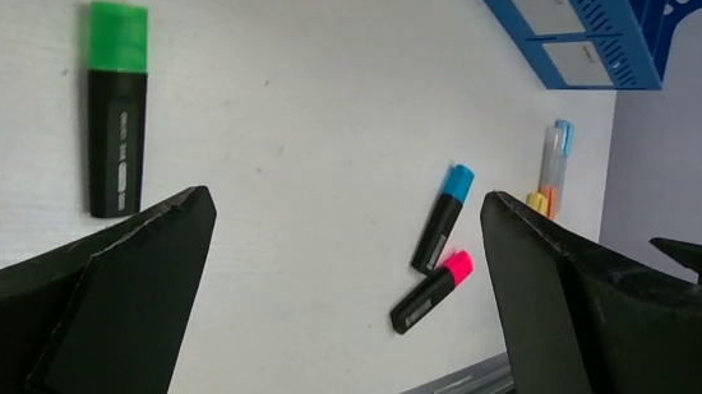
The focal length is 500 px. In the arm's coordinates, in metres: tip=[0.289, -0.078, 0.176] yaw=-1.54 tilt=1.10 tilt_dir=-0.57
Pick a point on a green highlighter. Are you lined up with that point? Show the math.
Green highlighter: pixel (119, 37)
Where the gripper would land if it went straight down: (135, 166)
Gap right in the image ≈ -0.008 m
Gap up in the image ≈ 0.062 m
Image right, in the arm's axes = (cos(yaw), sin(yaw)) = (cos(-1.54), sin(-1.54)) = (0.031, -1.000)
Image up, in the arm's axes = (-sin(yaw), cos(yaw)) = (1.000, 0.031)
Move = gap right · image right + gap up · image up = -0.008 · (0.031, -1.000) + 0.062 · (1.000, 0.031) = (0.062, 0.010) m
Target = tip + move = (0.289, -0.078) + (0.062, 0.010) = (0.351, -0.068) m
Distance to move = √(0.062² + 0.010²) = 0.063 m
Lined up (within 0.02 m)? 0.063 ≥ 0.02, so no
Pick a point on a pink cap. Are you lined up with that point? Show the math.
Pink cap: pixel (458, 263)
Where the gripper would land if it went straight down: (135, 166)
Gap right in the image ≈ 0.300 m
Gap up in the image ≈ -0.115 m
Image right, in the arm's axes = (cos(yaw), sin(yaw)) = (cos(-1.54), sin(-1.54)) = (0.031, -1.000)
Image up, in the arm's axes = (-sin(yaw), cos(yaw)) = (1.000, 0.031)
Move = gap right · image right + gap up · image up = 0.300 · (0.031, -1.000) + (-0.115) · (1.000, 0.031) = (-0.106, -0.304) m
Target = tip + move = (0.289, -0.078) + (-0.106, -0.304) = (0.183, -0.382) m
Distance to move = √((-0.106)² + (-0.304)²) = 0.322 m
Lined up (within 0.02 m)? 0.322 ≥ 0.02, so no
